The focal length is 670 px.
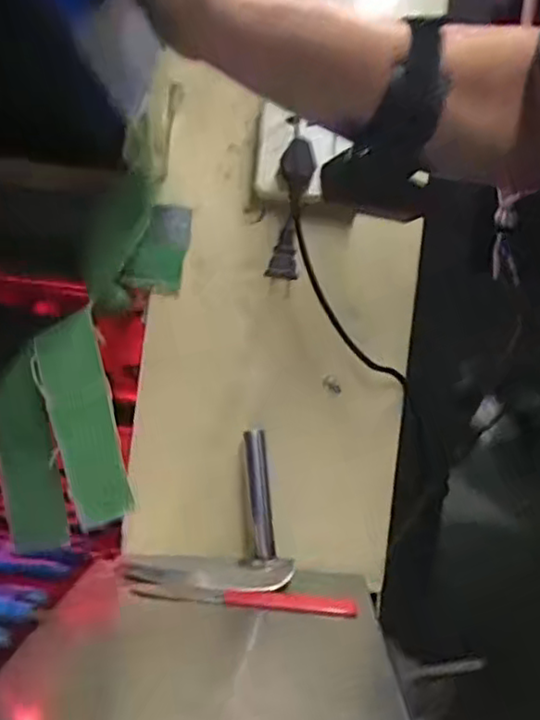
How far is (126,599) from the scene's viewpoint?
0.502m

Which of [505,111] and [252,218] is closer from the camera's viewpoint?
[505,111]

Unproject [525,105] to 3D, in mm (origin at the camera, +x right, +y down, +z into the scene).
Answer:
(147, -147, 377)

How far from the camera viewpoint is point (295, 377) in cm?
61.4

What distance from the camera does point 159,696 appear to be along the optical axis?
508 millimetres

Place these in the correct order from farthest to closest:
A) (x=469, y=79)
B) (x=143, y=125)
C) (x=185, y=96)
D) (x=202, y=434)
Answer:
(x=202, y=434)
(x=185, y=96)
(x=143, y=125)
(x=469, y=79)

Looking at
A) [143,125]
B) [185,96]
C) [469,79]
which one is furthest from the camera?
[185,96]

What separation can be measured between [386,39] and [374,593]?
438 mm

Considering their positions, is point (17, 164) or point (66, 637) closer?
point (66, 637)

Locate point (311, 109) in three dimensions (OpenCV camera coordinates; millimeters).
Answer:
(26, -155, 410)

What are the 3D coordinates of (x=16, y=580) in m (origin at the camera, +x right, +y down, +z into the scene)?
(-0.226, 0.196, 0.611)

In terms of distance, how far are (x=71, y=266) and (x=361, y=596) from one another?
391 mm

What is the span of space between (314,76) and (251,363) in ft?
0.883

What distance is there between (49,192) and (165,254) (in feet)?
0.391

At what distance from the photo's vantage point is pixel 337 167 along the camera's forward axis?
0.395 meters

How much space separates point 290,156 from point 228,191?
2.75 inches

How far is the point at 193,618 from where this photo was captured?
51.4 centimetres

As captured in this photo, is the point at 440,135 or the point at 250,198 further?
the point at 250,198

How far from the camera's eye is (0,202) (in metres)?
0.582

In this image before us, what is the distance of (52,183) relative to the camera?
0.580m

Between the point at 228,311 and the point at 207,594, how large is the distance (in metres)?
0.224

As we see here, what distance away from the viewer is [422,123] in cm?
38.1

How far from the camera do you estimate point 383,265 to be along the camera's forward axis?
56.9cm
